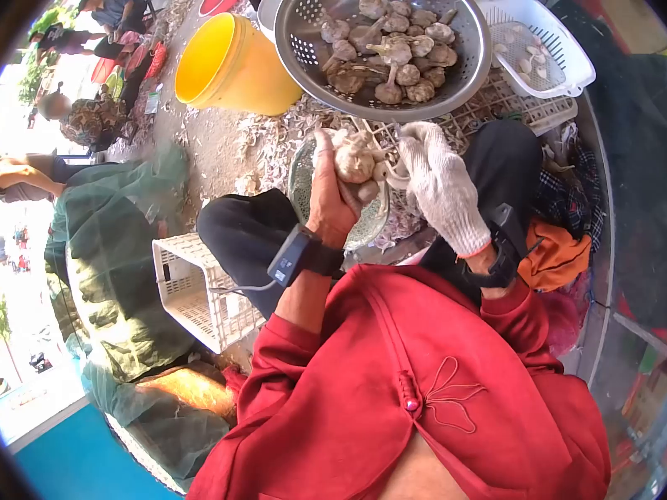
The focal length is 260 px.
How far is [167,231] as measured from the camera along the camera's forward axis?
1486 mm

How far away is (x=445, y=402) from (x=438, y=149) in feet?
0.78

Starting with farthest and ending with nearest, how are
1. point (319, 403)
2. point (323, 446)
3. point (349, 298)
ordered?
point (349, 298) → point (319, 403) → point (323, 446)

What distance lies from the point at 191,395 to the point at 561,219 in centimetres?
181.4

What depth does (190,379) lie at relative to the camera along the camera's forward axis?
4.077 ft

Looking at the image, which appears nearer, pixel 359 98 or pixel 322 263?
pixel 322 263

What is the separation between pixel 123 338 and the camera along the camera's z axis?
101.3cm

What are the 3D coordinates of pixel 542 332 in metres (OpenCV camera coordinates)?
(0.252, 0.101, 0.222)

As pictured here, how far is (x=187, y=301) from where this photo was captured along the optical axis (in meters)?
1.17

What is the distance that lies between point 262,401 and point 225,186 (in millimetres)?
1057

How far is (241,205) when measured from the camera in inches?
18.55

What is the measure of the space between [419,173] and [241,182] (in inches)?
34.55

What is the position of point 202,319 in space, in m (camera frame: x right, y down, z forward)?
(-0.599, 0.310, 1.025)

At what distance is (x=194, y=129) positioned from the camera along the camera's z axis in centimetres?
117.2

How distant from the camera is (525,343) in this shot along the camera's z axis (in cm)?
22.7

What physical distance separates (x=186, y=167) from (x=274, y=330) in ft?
4.42

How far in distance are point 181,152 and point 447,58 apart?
4.421ft

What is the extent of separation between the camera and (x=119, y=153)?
165.7cm

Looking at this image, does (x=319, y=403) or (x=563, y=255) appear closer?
(x=319, y=403)

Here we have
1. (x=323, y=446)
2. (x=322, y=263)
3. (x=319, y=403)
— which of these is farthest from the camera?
(x=322, y=263)

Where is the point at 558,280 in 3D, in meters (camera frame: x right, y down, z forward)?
(0.610, 0.079, 0.493)

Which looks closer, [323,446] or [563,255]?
[323,446]

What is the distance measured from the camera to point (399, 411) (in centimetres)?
18.3
